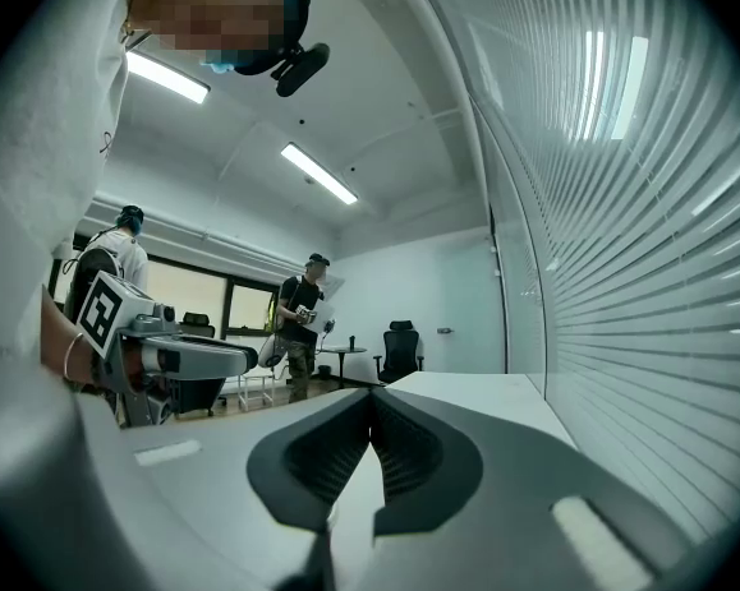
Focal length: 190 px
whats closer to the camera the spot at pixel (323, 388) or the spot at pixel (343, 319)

spot at pixel (323, 388)

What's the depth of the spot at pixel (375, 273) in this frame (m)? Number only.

3.60

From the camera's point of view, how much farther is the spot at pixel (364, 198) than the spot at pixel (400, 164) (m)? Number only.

0.55

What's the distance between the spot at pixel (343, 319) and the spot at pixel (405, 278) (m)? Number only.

1.51

